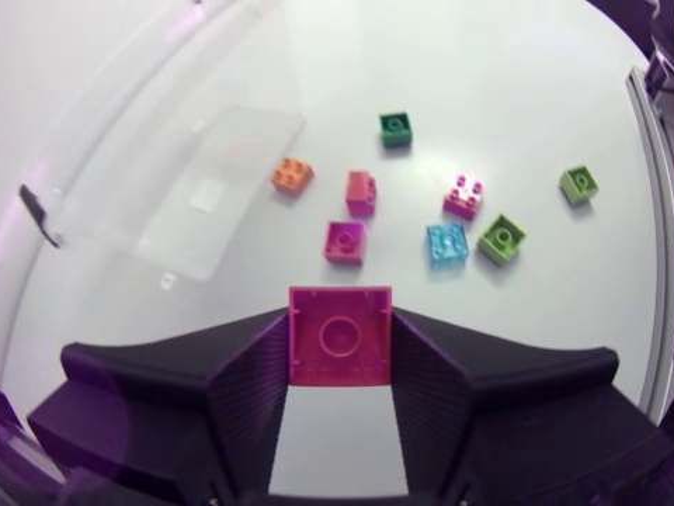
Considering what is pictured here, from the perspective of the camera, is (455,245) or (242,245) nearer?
(455,245)

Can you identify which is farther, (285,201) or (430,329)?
(285,201)

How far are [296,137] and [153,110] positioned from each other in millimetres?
213

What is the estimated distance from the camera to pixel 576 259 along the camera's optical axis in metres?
0.237

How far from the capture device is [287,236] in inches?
11.99

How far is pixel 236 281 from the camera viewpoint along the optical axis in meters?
0.297

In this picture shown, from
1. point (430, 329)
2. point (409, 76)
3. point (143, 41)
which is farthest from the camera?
point (409, 76)

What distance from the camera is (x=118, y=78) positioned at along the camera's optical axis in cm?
24.7

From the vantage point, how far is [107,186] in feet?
0.474

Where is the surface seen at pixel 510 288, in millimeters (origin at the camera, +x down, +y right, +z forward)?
(33, 148, 244)

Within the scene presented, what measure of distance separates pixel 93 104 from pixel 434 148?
0.370m

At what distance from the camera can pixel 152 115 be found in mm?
157

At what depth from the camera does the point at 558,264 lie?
0.240 meters

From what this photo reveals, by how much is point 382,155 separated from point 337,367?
0.865ft

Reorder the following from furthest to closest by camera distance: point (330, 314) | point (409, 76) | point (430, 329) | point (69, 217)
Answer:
point (409, 76), point (69, 217), point (330, 314), point (430, 329)

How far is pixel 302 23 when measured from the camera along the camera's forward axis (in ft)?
1.535

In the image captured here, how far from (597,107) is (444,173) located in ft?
0.886

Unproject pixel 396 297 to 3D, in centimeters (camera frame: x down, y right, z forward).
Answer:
(3.7, 5.0, 26.3)

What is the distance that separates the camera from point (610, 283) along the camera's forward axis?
220 mm

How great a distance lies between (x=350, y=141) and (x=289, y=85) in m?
0.091

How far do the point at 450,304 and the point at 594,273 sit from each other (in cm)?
15.2

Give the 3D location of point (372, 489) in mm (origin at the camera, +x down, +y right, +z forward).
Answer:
(193, 28, 205)

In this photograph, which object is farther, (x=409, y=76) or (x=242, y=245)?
(x=409, y=76)
